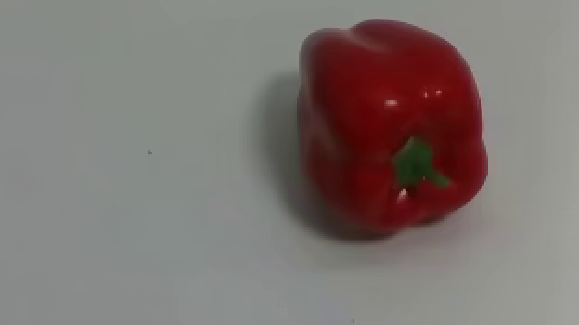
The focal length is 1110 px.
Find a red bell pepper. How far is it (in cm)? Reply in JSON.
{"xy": [392, 149], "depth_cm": 43.6}
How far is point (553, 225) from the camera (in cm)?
46.8
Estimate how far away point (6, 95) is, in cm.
51.5
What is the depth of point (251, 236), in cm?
46.5
